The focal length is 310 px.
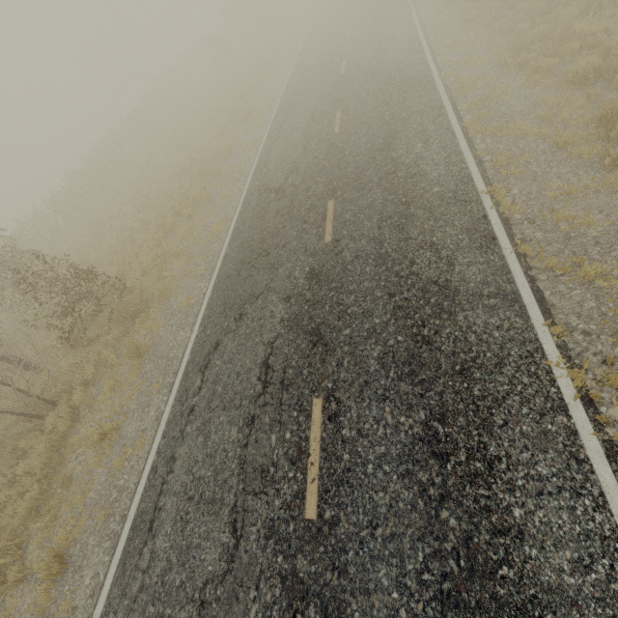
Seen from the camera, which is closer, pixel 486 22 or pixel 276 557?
pixel 276 557

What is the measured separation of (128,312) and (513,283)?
10239mm

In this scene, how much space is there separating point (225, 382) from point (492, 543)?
5037mm

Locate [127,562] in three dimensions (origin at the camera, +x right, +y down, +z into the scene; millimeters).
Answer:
(-3046, 4265, 5199)

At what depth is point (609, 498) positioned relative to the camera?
349 cm

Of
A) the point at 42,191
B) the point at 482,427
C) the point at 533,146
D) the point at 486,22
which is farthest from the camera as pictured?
the point at 42,191

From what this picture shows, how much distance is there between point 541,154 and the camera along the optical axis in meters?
7.14

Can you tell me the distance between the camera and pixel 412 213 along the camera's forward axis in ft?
24.0

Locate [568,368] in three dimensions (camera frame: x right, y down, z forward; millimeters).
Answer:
(3681, 843, 4387)

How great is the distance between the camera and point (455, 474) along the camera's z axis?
4.09m

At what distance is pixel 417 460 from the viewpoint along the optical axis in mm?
4340

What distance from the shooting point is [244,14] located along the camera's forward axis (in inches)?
1182

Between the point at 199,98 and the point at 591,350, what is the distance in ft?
95.1

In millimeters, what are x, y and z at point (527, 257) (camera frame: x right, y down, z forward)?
(4053, -957, 5727)

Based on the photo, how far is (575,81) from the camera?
819cm

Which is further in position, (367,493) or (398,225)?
(398,225)

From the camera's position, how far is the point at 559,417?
4074 millimetres

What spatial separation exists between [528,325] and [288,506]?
466 centimetres

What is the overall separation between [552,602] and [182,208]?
13.9m

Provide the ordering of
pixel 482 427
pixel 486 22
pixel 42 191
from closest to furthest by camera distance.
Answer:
1. pixel 482 427
2. pixel 486 22
3. pixel 42 191

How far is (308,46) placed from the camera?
2048 centimetres

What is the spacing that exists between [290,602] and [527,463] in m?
3.50

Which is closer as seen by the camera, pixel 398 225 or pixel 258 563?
pixel 258 563
